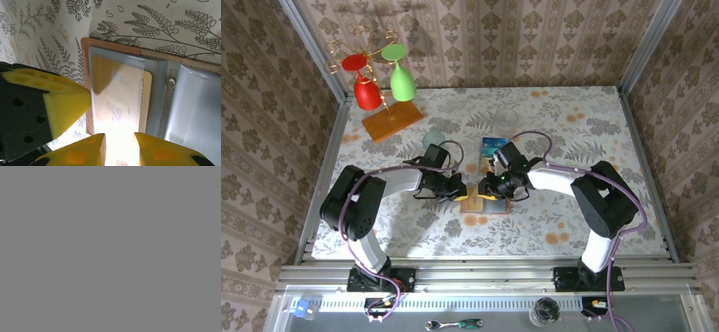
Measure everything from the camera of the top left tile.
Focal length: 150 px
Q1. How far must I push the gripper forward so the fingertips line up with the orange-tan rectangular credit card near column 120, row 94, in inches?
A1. Approx. 1.2 in.

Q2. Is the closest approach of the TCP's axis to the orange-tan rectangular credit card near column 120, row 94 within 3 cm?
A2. Yes.

